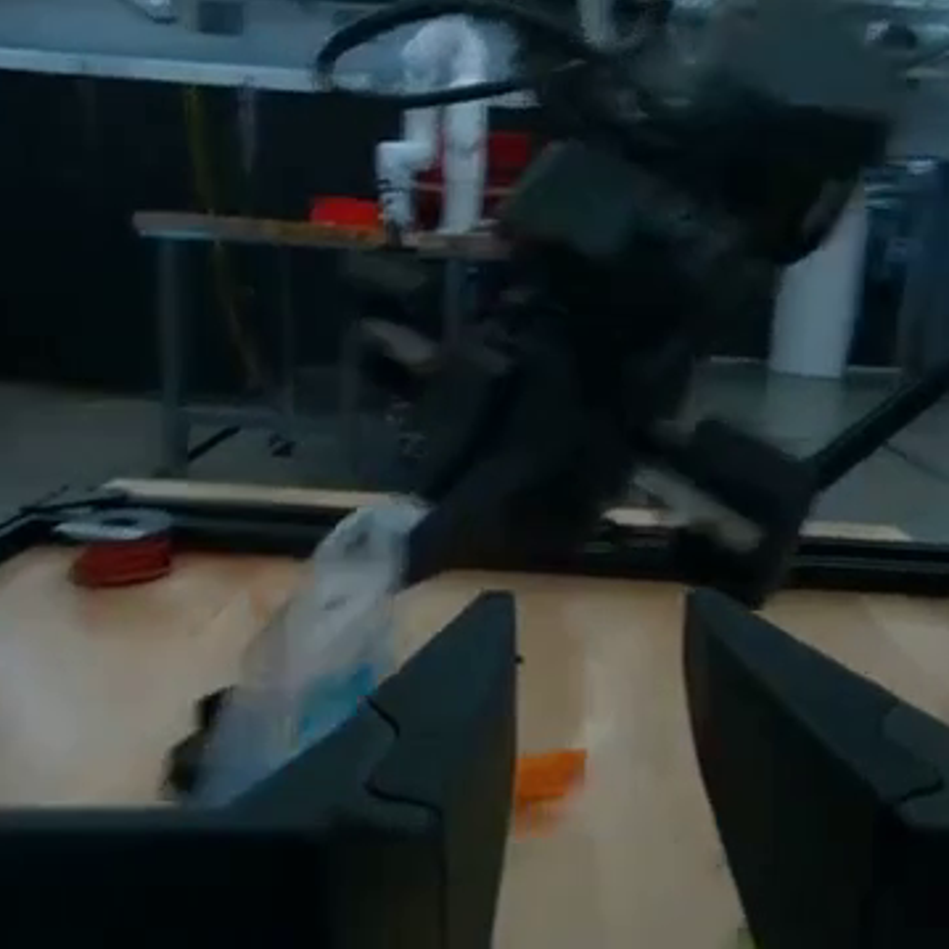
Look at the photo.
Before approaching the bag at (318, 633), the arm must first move 7.0 cm to the left and 6.5 cm down.
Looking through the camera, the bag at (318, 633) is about 23.7 cm away.
